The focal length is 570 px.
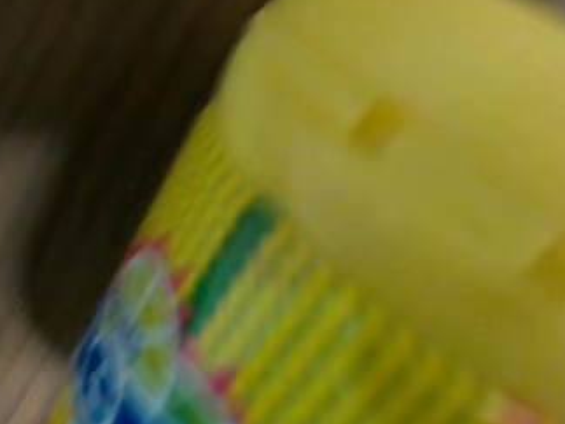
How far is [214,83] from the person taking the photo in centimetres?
8.3

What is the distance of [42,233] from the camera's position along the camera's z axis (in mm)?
92

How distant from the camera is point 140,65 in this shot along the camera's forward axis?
8.2 centimetres

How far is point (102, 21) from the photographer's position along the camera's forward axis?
0.079 m

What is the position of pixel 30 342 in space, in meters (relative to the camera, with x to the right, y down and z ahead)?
(-0.047, 0.024, 0.102)

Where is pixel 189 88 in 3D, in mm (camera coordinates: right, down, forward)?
(-14, -18, 84)

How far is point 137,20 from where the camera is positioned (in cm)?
7.9

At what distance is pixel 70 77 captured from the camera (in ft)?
0.269

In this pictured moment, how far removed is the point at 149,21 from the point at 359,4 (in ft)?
0.094

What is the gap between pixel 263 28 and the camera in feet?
0.252

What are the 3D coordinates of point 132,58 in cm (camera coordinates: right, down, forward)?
(-2.2, -2.2, 8.1)

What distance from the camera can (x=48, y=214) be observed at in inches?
3.58

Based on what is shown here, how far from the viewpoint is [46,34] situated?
0.259 feet
